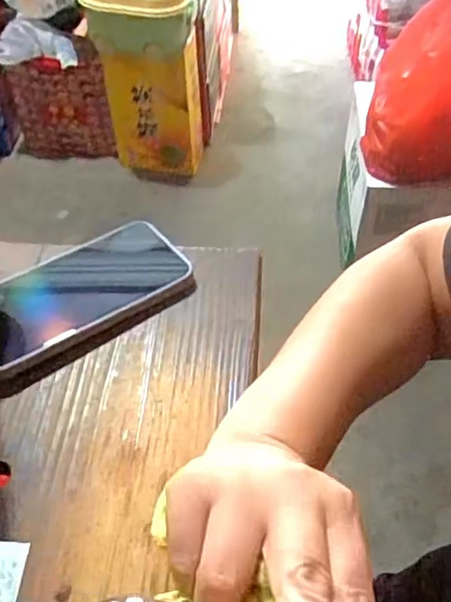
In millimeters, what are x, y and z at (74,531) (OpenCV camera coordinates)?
(-81, 123, 336)

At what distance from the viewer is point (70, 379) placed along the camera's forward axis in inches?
15.91

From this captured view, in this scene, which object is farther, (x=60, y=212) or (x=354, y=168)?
(x=60, y=212)

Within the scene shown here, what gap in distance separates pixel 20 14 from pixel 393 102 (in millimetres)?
966

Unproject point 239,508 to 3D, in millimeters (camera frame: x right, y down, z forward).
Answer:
(5, 81, 242)

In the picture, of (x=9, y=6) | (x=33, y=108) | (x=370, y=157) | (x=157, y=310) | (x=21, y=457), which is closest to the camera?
(x=21, y=457)

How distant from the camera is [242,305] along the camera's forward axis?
1.459ft

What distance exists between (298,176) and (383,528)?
104.7cm

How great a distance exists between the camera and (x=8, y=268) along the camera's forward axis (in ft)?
1.56

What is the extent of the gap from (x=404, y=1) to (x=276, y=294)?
0.94 meters

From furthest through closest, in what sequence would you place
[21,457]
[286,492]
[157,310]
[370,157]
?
[370,157] > [157,310] > [21,457] > [286,492]

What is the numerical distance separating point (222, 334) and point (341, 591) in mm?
227

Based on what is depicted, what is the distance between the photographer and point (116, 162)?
188.4cm

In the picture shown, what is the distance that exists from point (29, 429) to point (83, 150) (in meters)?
1.61

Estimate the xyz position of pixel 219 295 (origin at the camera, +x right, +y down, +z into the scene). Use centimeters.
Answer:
(-0.4, -0.3, 45.0)

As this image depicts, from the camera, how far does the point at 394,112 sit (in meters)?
1.11

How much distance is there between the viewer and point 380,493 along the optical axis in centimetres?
107.5

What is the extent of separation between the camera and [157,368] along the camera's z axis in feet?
1.34

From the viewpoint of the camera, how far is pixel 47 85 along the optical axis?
1.71 metres

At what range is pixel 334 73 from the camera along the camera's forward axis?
2152 mm

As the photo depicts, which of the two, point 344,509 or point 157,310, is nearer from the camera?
point 344,509

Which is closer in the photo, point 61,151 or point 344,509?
point 344,509

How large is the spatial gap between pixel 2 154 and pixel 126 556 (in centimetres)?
176.0
